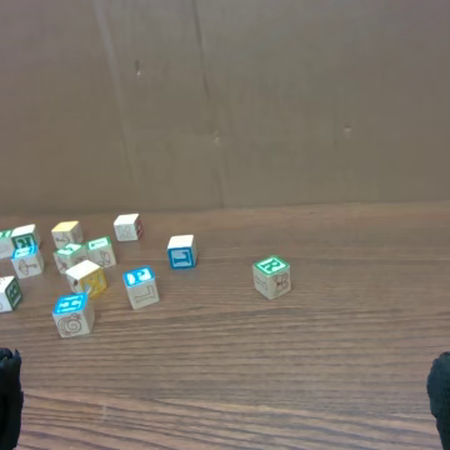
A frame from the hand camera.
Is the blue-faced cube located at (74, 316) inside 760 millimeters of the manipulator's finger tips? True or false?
true
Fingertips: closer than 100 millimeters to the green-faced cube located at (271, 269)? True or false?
false
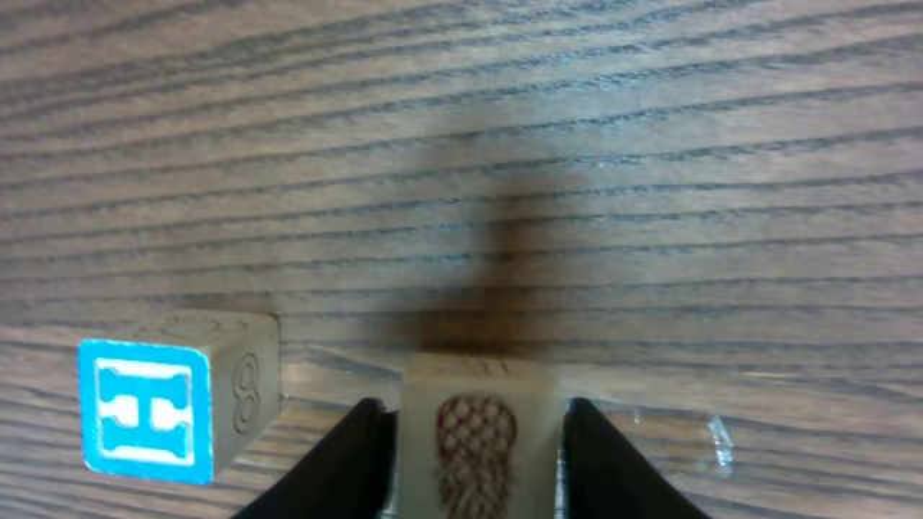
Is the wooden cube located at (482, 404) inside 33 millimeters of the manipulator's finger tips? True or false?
true
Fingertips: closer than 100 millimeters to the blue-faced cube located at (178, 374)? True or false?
true
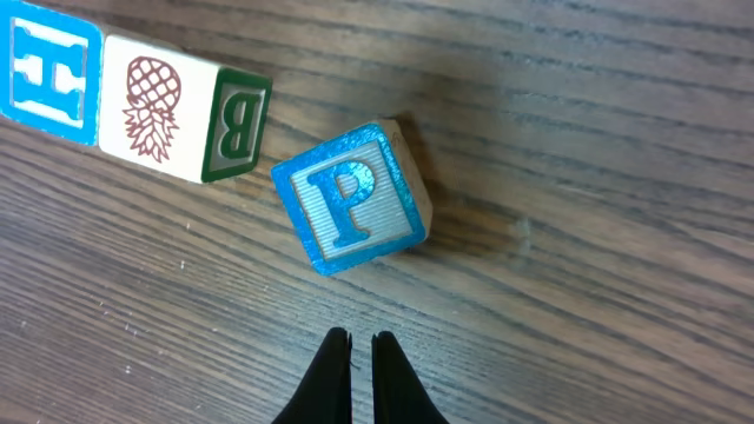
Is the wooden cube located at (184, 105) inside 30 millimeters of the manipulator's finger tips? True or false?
false
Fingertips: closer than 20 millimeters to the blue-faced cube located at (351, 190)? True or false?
false
